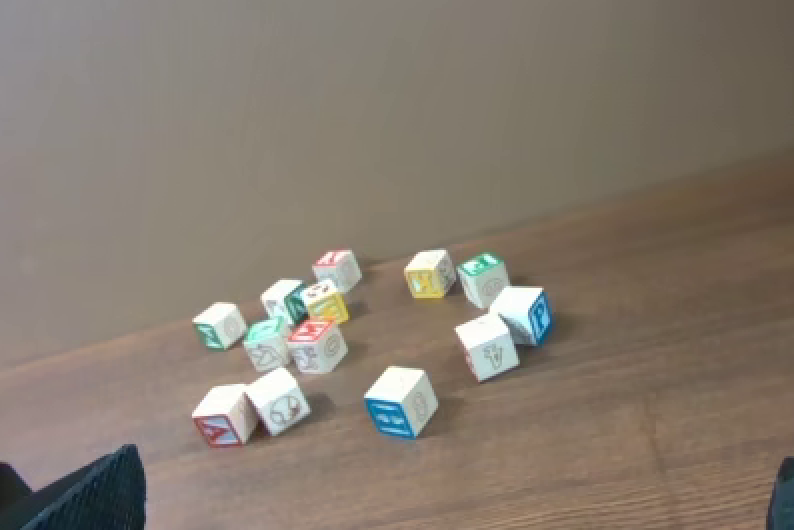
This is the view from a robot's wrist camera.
<question>From this photo, how wide is the cream picture cube at column 399, row 395?</question>
<answer>Approximately 1.4 inches.</answer>
